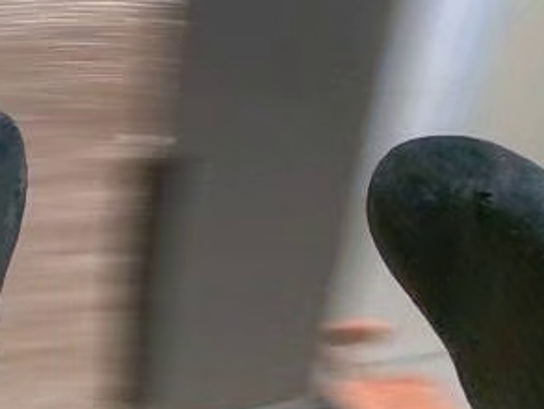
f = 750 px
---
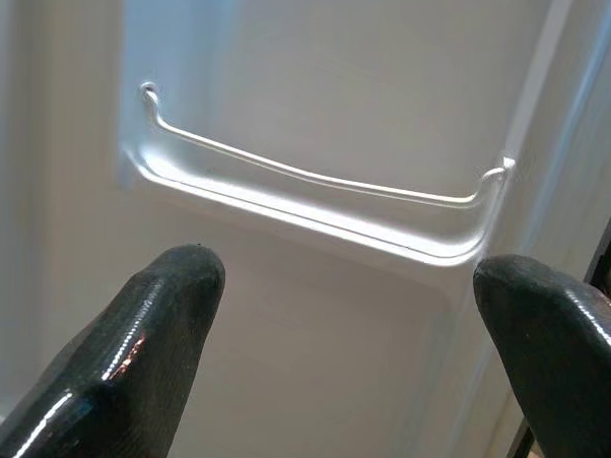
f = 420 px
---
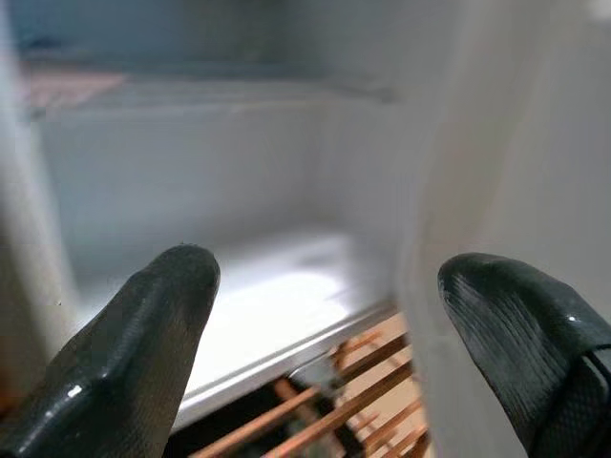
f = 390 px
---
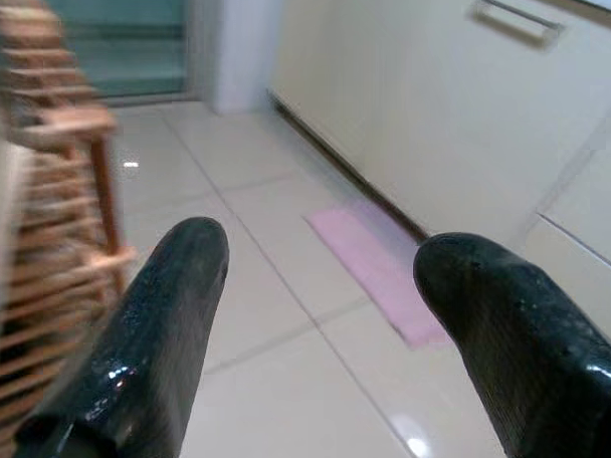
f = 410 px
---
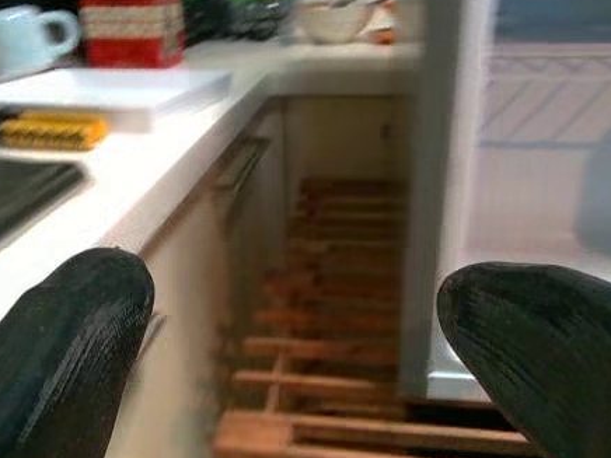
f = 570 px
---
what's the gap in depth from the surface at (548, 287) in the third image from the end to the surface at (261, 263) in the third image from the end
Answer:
14.3 inches
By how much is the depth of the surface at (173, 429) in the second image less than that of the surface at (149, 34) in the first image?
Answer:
5.6 inches
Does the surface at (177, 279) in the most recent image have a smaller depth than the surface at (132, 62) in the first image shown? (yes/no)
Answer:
no
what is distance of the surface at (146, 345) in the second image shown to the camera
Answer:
2.5 inches
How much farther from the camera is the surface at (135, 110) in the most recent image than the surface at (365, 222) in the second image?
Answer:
10.6 inches
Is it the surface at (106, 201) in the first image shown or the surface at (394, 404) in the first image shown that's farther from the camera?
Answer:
the surface at (394, 404) in the first image shown
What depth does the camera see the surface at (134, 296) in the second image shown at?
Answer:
2.8 inches
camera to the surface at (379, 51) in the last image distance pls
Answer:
35.0 inches
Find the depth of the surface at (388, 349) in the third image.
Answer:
15.7 inches
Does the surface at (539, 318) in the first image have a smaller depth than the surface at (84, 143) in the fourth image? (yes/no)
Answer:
yes
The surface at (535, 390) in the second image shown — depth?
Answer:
3.0 inches
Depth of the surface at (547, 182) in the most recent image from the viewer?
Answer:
20.8 inches
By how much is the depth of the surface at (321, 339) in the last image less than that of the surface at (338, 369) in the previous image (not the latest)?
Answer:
14.4 inches
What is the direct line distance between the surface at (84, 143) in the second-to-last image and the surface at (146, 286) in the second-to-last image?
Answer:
14.6 inches
